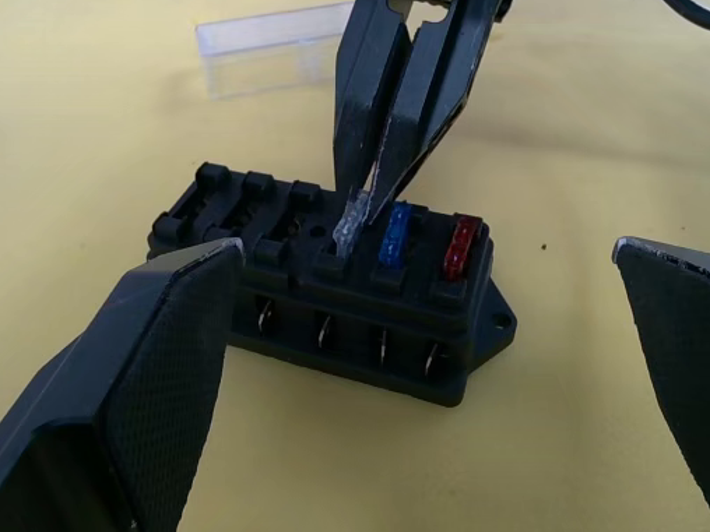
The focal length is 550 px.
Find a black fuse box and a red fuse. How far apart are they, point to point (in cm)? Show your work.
Black fuse box: at (410, 331), depth ≈ 13.3 cm
Red fuse: at (468, 224), depth ≈ 14.2 cm
Offset across the image ≈ 3.0 cm
Depth offset = 14.2 − 13.3 = 0.9 cm
Straight-line distance = √(offset across the image² + depth offset²) = √(3.0² + 0.9²) = 3.1 cm
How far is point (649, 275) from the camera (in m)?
0.092
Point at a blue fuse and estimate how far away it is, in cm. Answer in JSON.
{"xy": [392, 256], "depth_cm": 13.9}
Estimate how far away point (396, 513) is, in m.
0.124
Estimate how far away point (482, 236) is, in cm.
14.5
